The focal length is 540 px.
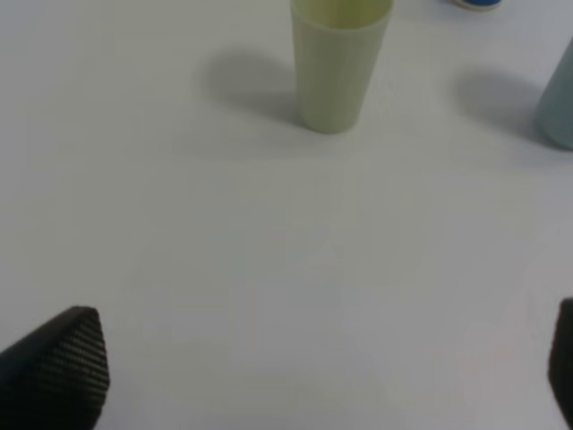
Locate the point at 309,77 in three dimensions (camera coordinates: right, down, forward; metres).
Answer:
(0.017, -0.099, 0.405)

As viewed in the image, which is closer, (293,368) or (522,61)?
(293,368)

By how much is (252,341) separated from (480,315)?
0.476ft

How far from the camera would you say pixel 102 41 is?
52.5cm

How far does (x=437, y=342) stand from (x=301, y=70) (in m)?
0.215

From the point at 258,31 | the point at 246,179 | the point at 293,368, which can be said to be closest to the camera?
the point at 293,368

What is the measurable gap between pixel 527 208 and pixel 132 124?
0.319 meters

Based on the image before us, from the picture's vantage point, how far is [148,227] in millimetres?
392

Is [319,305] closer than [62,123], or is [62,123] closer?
[319,305]

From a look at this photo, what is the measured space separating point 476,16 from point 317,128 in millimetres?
235

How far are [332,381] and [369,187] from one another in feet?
0.512

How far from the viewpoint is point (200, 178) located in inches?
16.60

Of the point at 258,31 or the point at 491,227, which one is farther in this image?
the point at 258,31

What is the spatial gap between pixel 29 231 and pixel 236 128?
17.6 centimetres

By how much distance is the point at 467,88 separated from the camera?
1.612 feet

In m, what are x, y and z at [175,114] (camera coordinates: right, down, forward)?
(-0.094, -0.083, 0.467)

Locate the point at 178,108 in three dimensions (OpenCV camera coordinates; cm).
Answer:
(-9.2, -8.8, 47.1)

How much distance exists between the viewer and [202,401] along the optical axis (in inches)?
12.32

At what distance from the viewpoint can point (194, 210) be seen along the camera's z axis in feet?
1.319

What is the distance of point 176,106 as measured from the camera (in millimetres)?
473

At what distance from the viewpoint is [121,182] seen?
1.372 feet

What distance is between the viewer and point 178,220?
39.5 cm

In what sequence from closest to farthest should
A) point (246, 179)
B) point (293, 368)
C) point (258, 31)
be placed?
point (293, 368)
point (246, 179)
point (258, 31)
